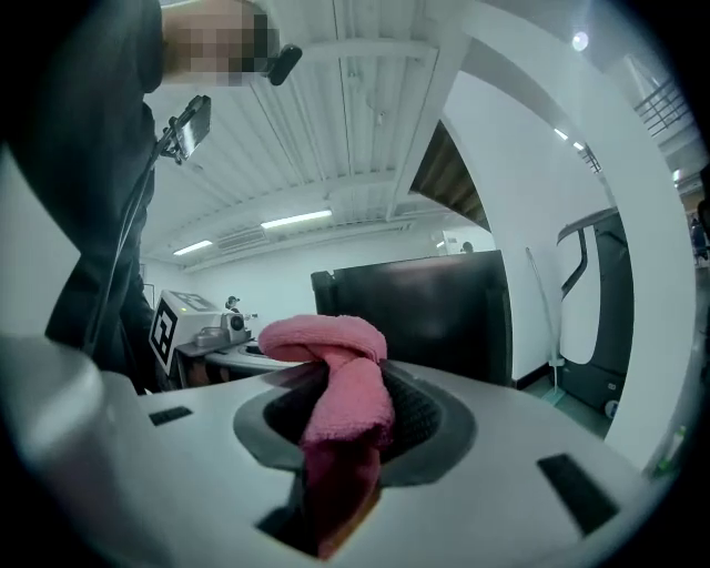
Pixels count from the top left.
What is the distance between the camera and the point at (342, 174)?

It's about 226.9 cm away.

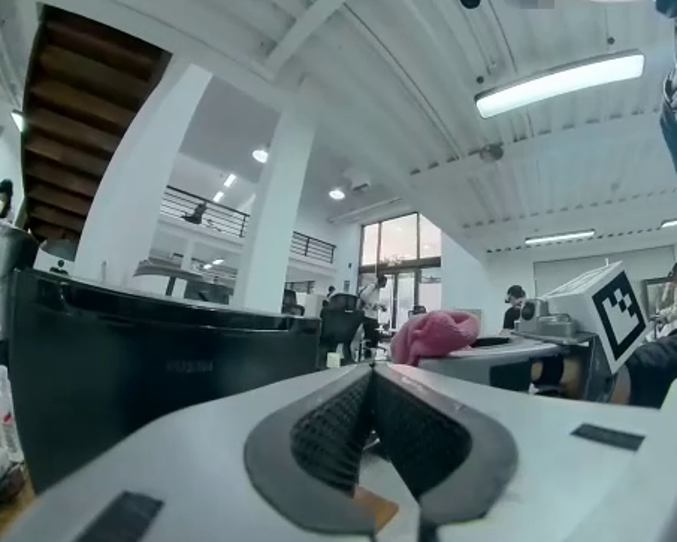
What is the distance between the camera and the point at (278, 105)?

It's about 150.3 cm away.

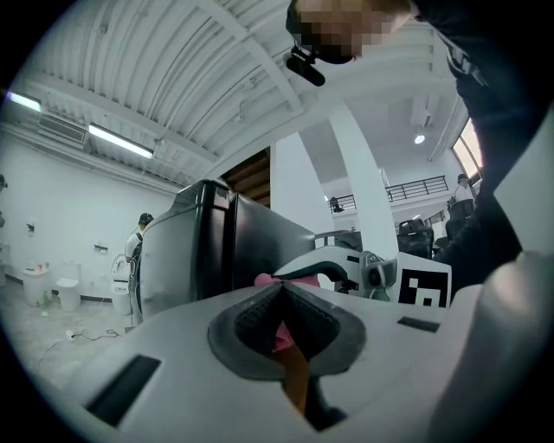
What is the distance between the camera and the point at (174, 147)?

It's about 188.2 cm away.

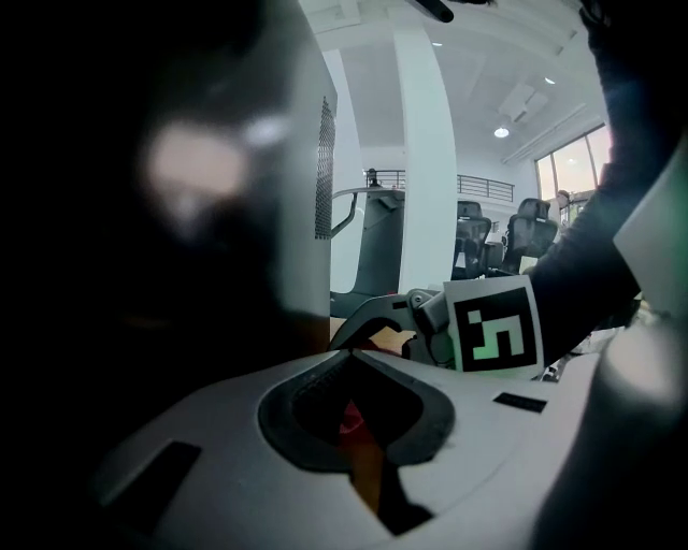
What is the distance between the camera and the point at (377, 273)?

It's about 118.3 cm away.

